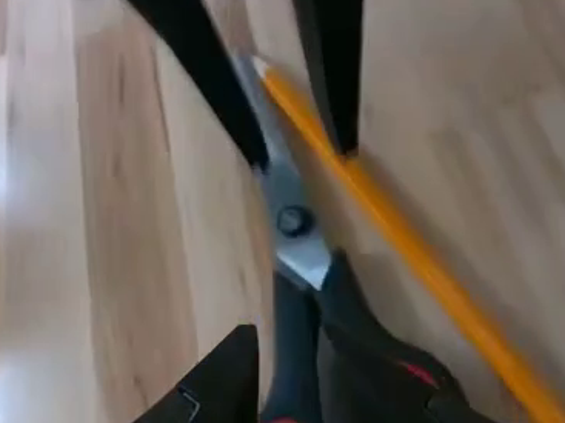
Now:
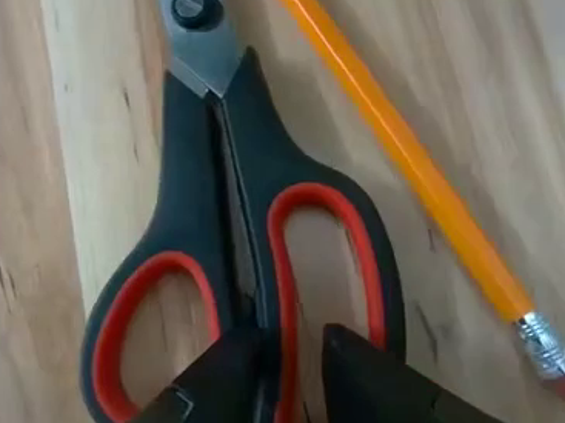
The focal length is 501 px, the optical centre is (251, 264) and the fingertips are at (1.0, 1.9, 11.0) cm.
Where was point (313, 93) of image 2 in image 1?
[391, 277]
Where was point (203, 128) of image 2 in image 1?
[303, 313]
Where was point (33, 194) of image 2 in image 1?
[174, 367]
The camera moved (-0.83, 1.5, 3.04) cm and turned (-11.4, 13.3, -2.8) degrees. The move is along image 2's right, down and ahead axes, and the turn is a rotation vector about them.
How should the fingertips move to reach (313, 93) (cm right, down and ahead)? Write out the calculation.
Match in image 1: (391, 277)
Lens distortion: small
Without the rotation = (391, 277) rotated by (11.4, -13.3, 2.8) degrees = (274, 181)
Shift in y = 181 - 93 = 88 px
Pixels from centre = 181 - 264 = -83 px
Depth = (focal length * move down - pixels from centre * move ahead) / shift = (501 * 1.5 - (-83) * 3.04) / 88 = (751.5 - (-252.32)) / 88 = 1003.82 / 88 = 11.4 cm
Right of the camera = (x - centre x) * depth / focal length = (313 - 251) * 11.4 / 501 = 1.4 cm
Down from the camera = (y - centre y) * depth / focal length = (93 - 264) * 11.4 / 501 = -3.9 cm
Offset = (right, down, depth) - fingertips = (1.4, -3.9, 11.4) - (1.0, 1.9, 11.0) = (0.4, -5.8, 0.4) cm
Would the fingertips close on that exact spot? no
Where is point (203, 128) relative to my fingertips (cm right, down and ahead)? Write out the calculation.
Match in image 1: (303, 313)
Lens distortion: small
Without the rotation = (303, 313) rotated by (11.4, -13.3, 2.8) degrees = (186, 212)
Shift in y = 212 - 128 = 84 px
Pixels from centre = 212 - 264 = -52 px
Depth = (focal length * move down - pixels from centre * move ahead) / shift = (501 * 1.5 - (-52) * 3.04) / 84 = (751.5 - (-158.08)) / 84 = 909.58 / 84 = 10.8 cm
Right of the camera = (x - centre x) * depth / focal length = (203 - 251) * 10.8 / 501 = -1.0 cm
Down from the camera = (y - centre y) * depth / focal length = (128 - 264) * 10.8 / 501 = -2.9 cm
Offset = (right, down, depth) - fingertips = (-1.0, -2.9, 10.8) - (1.0, 1.9, 11.0) = (-2.0, -4.8, -0.2) cm
Would the fingertips close on that exact spot? no
